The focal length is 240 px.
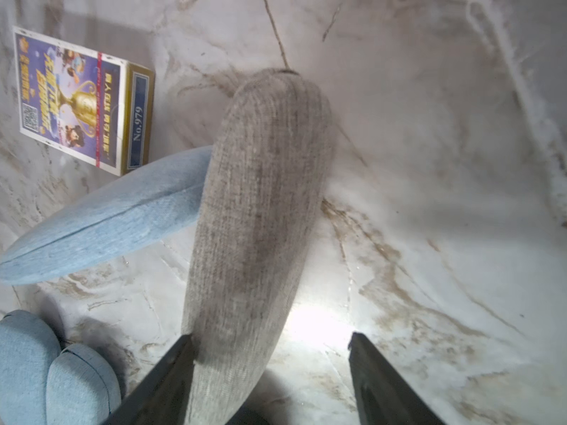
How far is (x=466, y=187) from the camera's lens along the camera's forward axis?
109mm

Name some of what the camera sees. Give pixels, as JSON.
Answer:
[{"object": "light blue glasses case", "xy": [103, 225]}, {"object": "grey fabric glasses case", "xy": [262, 221]}]

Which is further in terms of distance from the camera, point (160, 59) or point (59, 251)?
point (160, 59)

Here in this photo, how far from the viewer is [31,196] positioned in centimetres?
19.3

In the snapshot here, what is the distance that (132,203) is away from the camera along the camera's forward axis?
0.09m

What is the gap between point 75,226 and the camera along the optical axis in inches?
3.86

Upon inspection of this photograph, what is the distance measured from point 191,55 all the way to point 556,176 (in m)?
0.17

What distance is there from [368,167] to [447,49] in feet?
0.17

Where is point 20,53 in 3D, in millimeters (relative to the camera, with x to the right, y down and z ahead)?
(-159, -89, 137)

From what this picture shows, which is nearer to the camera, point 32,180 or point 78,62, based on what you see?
point 78,62

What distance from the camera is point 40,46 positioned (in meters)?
0.13

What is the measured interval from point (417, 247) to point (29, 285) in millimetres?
338

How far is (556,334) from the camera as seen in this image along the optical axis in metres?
0.11

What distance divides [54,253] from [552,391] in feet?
0.78

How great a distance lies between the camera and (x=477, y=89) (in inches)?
3.93

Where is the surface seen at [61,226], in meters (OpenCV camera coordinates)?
(-0.097, 0.006, 0.100)

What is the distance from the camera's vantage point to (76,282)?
20.3 centimetres

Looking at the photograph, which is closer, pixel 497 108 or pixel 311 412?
pixel 497 108
